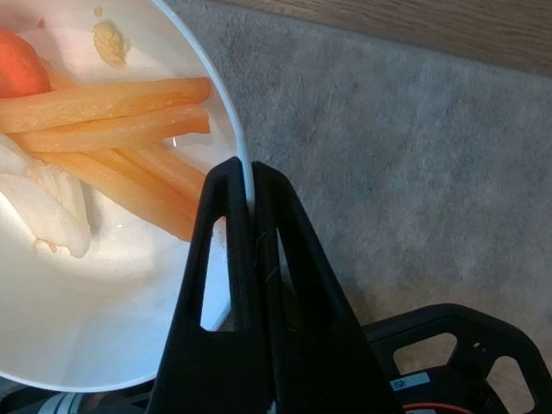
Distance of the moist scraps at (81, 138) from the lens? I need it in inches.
The depth is 5.2 in.

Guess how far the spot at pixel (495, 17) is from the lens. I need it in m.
Close to 0.710 m.

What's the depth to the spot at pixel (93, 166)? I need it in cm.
13.9 cm, roughly.

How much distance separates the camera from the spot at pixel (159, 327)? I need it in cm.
Close to 14.5 cm.

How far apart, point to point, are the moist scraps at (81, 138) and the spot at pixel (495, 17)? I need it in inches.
Roughly 28.1 in.

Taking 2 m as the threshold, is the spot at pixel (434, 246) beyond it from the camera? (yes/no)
No.

